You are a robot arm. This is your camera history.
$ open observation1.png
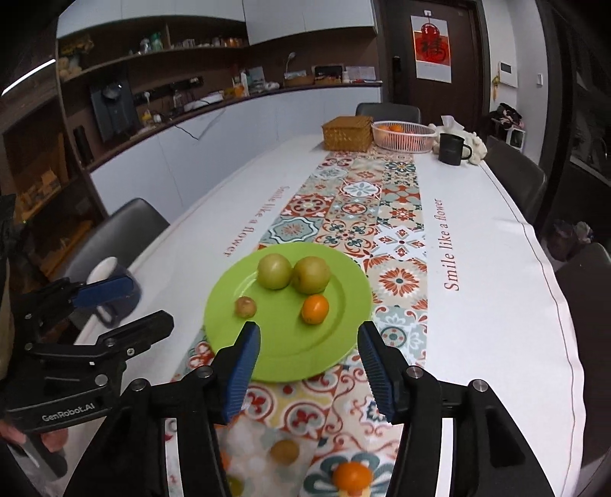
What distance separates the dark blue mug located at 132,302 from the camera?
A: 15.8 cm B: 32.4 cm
B
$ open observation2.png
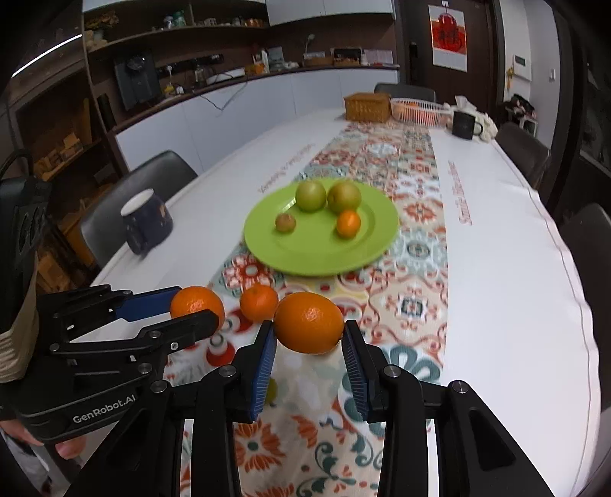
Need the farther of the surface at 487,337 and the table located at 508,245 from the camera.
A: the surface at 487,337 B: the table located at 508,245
B
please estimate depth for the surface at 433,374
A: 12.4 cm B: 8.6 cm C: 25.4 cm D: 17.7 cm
D
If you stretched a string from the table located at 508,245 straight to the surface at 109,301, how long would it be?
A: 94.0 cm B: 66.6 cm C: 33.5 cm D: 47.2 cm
D
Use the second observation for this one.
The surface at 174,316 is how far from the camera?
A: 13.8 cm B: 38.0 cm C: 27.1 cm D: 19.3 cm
A
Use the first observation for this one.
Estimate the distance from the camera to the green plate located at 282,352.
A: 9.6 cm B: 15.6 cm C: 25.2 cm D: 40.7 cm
C
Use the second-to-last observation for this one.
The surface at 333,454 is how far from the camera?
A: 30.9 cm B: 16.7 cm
B
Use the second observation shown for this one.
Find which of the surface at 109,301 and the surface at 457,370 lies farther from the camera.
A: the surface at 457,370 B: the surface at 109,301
A
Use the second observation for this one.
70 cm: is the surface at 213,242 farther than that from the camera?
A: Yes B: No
B
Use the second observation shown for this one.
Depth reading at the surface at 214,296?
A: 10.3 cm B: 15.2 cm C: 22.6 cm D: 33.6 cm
B
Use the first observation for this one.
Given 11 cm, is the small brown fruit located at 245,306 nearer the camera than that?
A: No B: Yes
A
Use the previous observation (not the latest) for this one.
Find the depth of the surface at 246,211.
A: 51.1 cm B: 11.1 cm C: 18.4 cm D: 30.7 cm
A
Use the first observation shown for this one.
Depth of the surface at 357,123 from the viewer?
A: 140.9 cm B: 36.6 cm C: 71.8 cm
C
